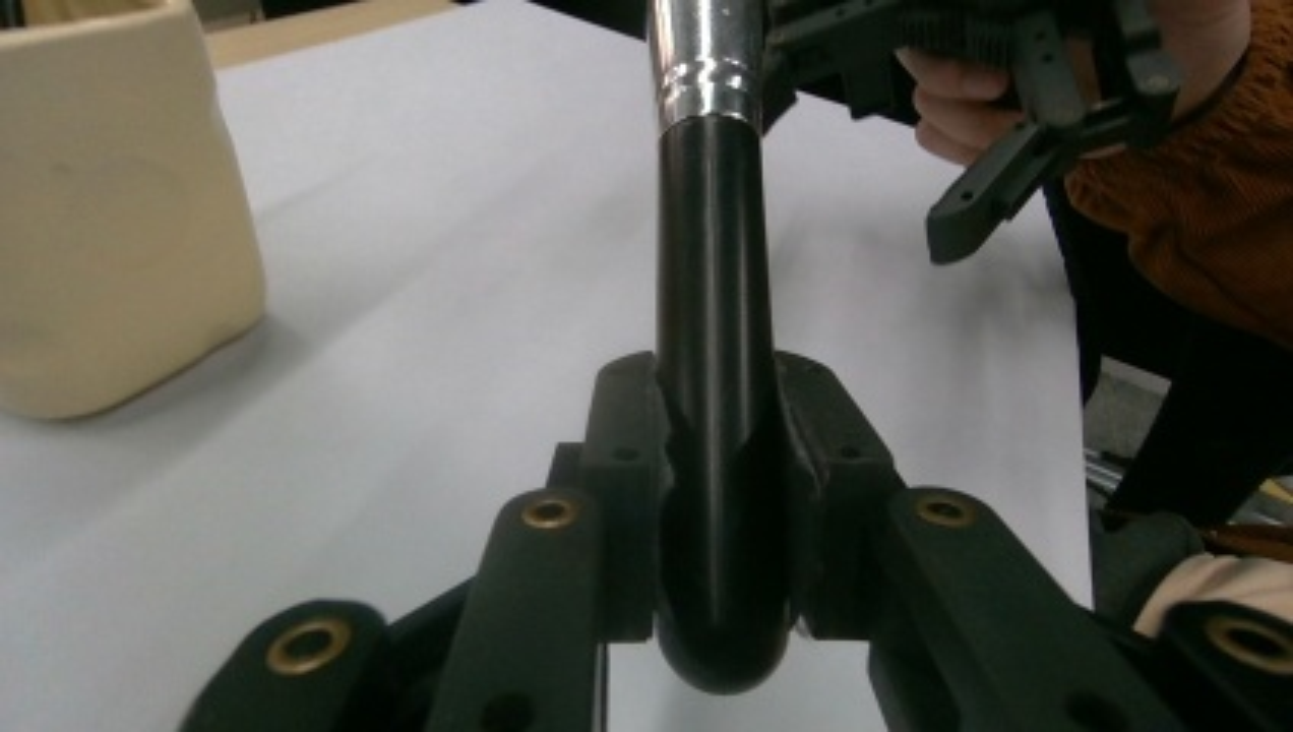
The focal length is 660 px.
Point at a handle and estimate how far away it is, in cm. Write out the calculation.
Pixel: (715, 379)
Endpoints: (657, 348), (770, 346)
Span in the image = √((770 − 657)² + (348 − 346)²) = 113 px
Physical span ≈ 1.7 cm
Distance from the camera = focal length × physical span / span in the image = 660 × 1.7 / 113 = 9.9 cm
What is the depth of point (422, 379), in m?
0.24
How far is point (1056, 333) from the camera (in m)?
0.34
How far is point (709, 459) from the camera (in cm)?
9.0
